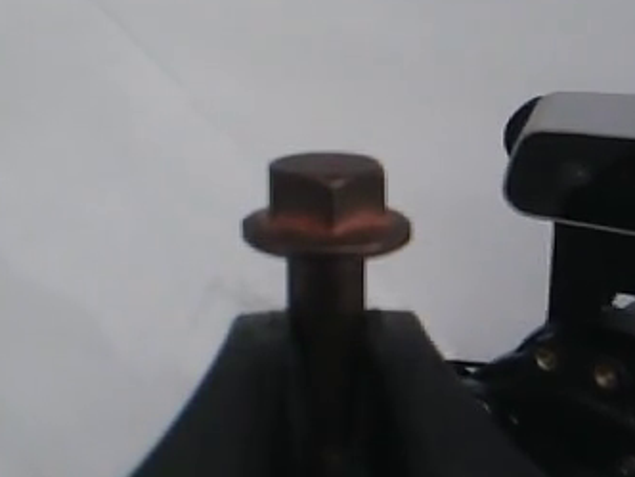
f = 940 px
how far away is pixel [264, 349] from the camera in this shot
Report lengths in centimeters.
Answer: 10.5 centimeters
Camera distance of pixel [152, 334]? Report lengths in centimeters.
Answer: 52.9 centimeters
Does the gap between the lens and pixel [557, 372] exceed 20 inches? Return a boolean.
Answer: False
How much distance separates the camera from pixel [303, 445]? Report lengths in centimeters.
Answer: 10.9 centimeters
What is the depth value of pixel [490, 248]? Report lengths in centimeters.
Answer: 69.6 centimeters
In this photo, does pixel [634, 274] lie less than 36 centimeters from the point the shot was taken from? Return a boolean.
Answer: True
